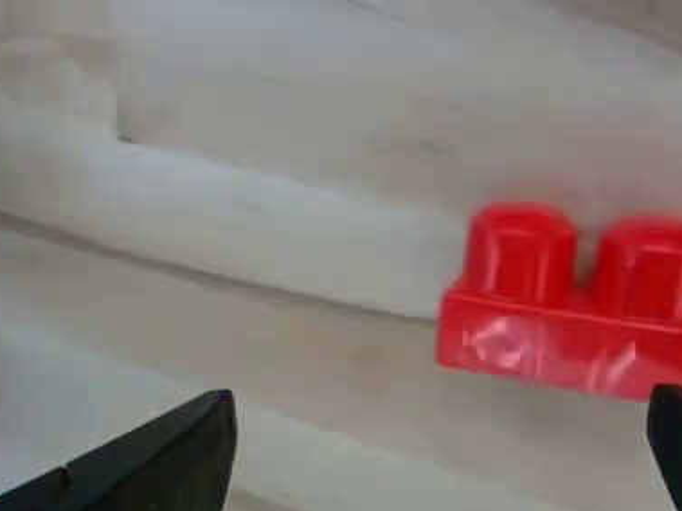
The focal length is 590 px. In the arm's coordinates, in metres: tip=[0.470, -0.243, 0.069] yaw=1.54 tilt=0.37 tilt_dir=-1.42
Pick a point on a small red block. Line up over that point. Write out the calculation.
Small red block: at (582, 308)
Spot straight below the gripper: (502, 338)
Offset right in the image: about 0.017 m
Offset up in the image: about 0.007 m
Image right, in the arm's axes = (cos(yaw), sin(yaw)) = (cos(1.54), sin(1.54)) = (0.031, 1.000)
Image up, in the arm's axes = (-sin(yaw), cos(yaw)) = (-1.000, 0.031)
Move = offset right * image right + offset up * image up = 0.017 * (0.031, 1.000) + 0.007 * (-1.000, 0.031) = (-0.006, 0.017) m
Goal = tip + move = (0.470, -0.243) + (-0.006, 0.017) = (0.464, -0.226) m
Length of the move = sqrt((-0.006)^2 + 0.017^2) = 0.018 m
Lined up before moving (within 0.02 m)? 0.018 < 0.02, so yes
